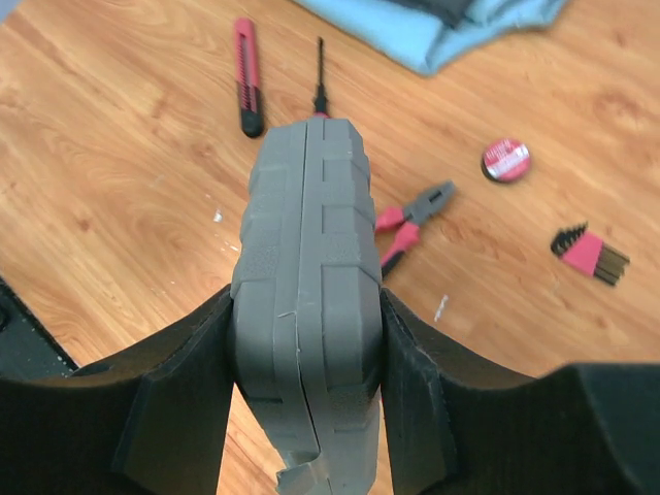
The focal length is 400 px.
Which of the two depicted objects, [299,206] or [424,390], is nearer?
[424,390]

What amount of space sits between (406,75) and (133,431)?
441 millimetres

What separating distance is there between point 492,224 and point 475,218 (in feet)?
0.053

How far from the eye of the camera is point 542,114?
1.293 feet

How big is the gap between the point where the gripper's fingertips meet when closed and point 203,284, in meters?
0.309

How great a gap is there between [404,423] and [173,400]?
54mm

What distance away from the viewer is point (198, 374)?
3.79 inches

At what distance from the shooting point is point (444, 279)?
38.1cm

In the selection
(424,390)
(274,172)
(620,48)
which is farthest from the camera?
(620,48)

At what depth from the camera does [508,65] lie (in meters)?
0.411

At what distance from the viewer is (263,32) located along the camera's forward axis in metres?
0.482

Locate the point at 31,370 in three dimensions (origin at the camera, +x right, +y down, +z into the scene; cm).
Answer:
(-33.5, 14.2, 44.9)

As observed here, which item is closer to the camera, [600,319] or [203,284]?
[600,319]

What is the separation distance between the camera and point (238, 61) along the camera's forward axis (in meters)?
0.466

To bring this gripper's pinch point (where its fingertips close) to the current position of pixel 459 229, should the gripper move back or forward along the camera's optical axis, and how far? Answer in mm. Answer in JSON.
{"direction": "forward", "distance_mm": 239}

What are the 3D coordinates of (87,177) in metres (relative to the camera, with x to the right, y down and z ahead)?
(-0.297, -0.083, 0.492)

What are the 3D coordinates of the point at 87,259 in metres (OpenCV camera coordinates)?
(-0.282, 0.017, 0.467)

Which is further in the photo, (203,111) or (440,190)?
(203,111)

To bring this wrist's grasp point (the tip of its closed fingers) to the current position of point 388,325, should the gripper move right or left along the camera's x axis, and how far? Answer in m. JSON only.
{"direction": "right", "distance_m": 0.024}

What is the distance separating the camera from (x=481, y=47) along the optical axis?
16.59 inches

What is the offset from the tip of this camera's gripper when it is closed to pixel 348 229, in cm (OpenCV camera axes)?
(1.3, -2.4, -2.4)

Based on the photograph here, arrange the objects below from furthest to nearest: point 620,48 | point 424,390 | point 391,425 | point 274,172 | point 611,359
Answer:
point 620,48, point 611,359, point 274,172, point 391,425, point 424,390

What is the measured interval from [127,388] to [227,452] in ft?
1.239

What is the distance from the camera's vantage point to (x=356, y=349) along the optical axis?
105 millimetres

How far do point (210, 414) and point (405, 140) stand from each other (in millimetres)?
365

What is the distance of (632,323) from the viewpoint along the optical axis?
0.342 metres

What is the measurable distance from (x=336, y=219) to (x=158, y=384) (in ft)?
0.240
